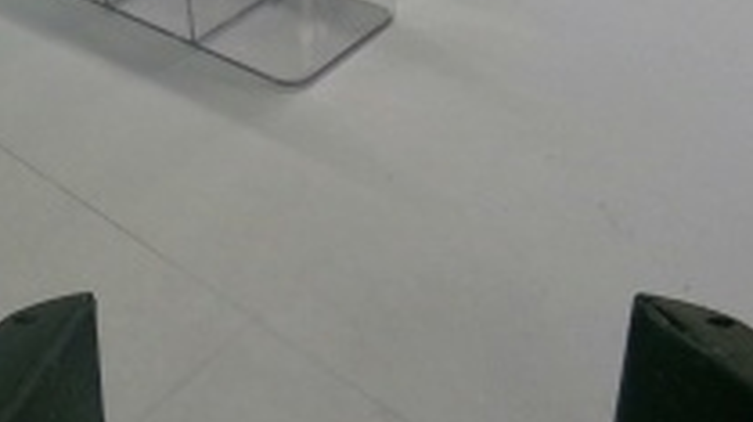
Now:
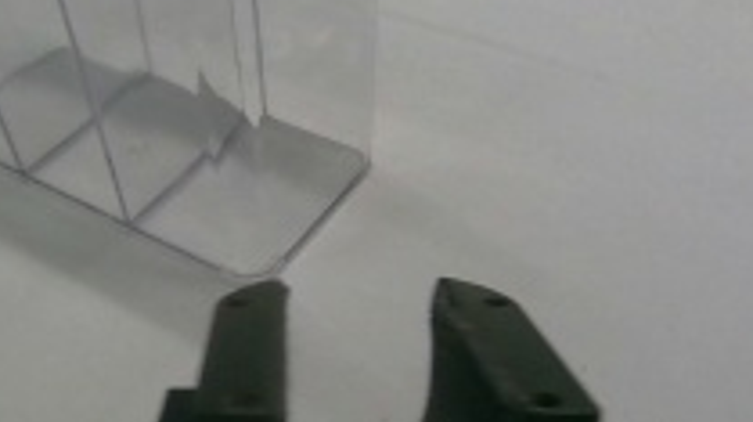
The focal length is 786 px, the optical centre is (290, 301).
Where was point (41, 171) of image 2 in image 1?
[124, 5]
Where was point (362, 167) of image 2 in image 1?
[386, 19]
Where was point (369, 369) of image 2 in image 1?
[381, 149]
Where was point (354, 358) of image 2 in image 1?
[371, 142]
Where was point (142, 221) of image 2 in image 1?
[205, 42]
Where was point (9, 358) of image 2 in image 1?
[93, 126]
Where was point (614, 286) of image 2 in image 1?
[584, 110]
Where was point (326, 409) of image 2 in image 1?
[345, 171]
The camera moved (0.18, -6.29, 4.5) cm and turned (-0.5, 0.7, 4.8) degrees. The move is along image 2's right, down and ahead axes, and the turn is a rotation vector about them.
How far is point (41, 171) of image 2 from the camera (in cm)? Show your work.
Match in image 1: (124, 5)
Lens distortion: small
Without the rotation = (124, 5) rotated by (0.5, -0.7, -4.8) degrees = (89, 12)
Shift in y = 12 - 171 = -159 px
Pixels from centre = 12 - 301 = -289 px
Depth = (focal length × move down - pixels from centre × move ahead) / shift = (786 × (-6.29) - (-289) × 4.5) / (-159) = (-4943.94 - (-1300.5)) / (-159) = -3643.44 / (-159) = 22.9 cm
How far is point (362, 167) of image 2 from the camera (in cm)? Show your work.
Match in image 1: (386, 19)
Lens distortion: small
Without the rotation = (386, 19) rotated by (0.5, -0.7, -4.8) degrees = (352, 5)
Shift in y = 5 - 167 = -162 px
Pixels from centre = 5 - 301 = -296 px
Depth = (focal length × move down - pixels from centre × move ahead) / shift = (786 × (-6.29) - (-296) × 4.5) / (-162) = (-4943.94 - (-1332)) / (-162) = -3611.94 / (-162) = 22.3 cm
